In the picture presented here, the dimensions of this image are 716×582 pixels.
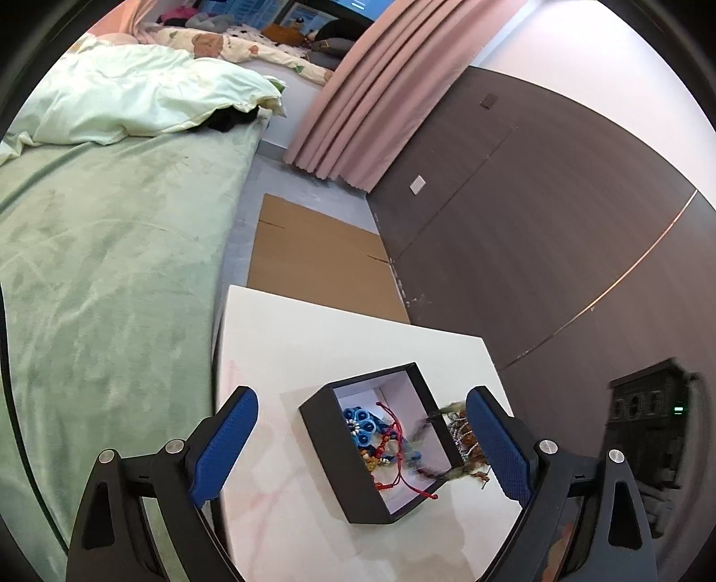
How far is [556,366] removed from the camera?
62.3 centimetres

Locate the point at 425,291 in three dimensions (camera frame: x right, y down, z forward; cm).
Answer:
(27.4, -8.4, 114.7)

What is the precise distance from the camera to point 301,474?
0.19m

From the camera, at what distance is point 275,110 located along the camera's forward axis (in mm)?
586

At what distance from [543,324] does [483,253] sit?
0.36 meters

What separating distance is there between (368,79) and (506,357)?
1428 mm

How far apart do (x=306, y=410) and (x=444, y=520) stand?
7.77 inches

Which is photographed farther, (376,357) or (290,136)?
(290,136)

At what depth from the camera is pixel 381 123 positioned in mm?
1304

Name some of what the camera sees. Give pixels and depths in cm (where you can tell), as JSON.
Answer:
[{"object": "dark panelled wall", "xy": [537, 215], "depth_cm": 74.7}, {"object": "green-covered bed", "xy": [98, 251]}, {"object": "open black box", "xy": [358, 501], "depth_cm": 17.3}, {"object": "white counter", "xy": [313, 340], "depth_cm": 28.6}]

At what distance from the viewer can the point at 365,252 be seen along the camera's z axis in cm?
134.2

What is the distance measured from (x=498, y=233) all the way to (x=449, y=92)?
107.9 centimetres

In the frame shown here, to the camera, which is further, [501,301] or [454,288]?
[454,288]

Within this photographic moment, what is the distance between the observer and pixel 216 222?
0.32 m

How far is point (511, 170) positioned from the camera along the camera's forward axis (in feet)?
2.78

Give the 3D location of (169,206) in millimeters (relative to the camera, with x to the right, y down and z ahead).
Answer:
(-248, -136, 275)

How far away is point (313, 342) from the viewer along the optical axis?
285 millimetres

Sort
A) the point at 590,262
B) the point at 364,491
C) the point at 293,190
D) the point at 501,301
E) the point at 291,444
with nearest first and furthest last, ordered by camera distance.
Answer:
the point at 364,491 < the point at 291,444 < the point at 590,262 < the point at 501,301 < the point at 293,190
